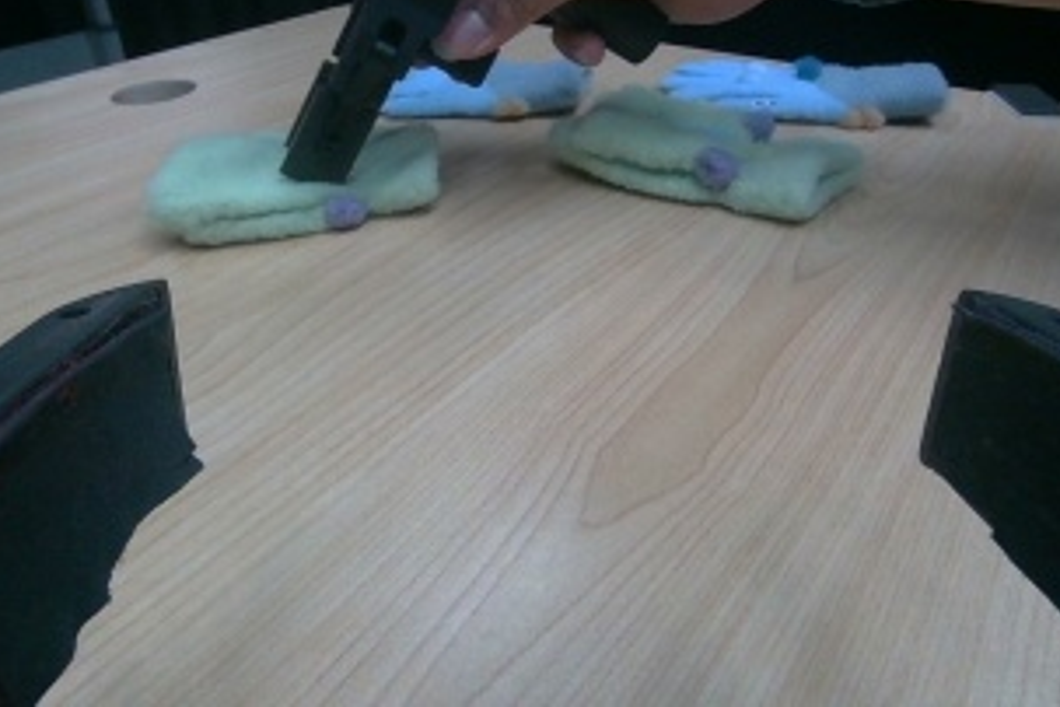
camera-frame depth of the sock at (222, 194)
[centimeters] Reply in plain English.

In camera coordinates, the sock at (222, 194) has a depth of 27.9 centimeters.

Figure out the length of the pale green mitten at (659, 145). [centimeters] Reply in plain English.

The longest side of the pale green mitten at (659, 145) is approximately 11.2 centimeters.

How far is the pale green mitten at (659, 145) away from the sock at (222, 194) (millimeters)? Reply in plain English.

The estimated distance from the sock at (222, 194) to the pale green mitten at (659, 145) is 168 millimeters.

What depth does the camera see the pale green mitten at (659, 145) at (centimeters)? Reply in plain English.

In camera coordinates, the pale green mitten at (659, 145) has a depth of 29.8 centimeters.

